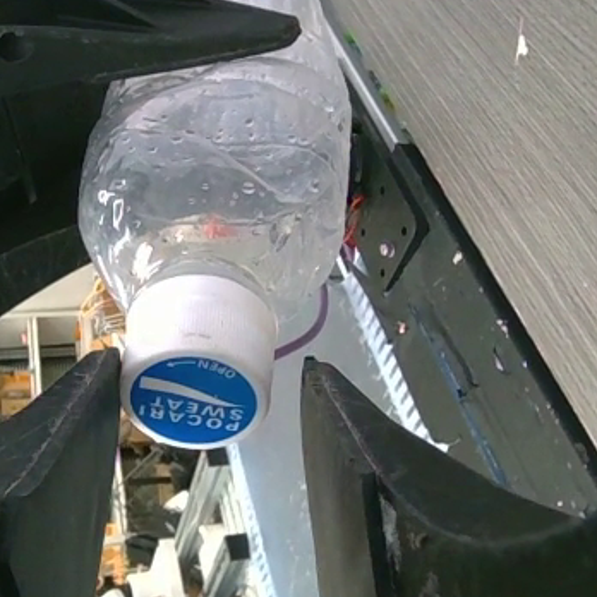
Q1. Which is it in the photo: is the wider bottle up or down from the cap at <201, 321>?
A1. Up

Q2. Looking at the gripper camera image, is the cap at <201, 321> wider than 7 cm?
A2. No

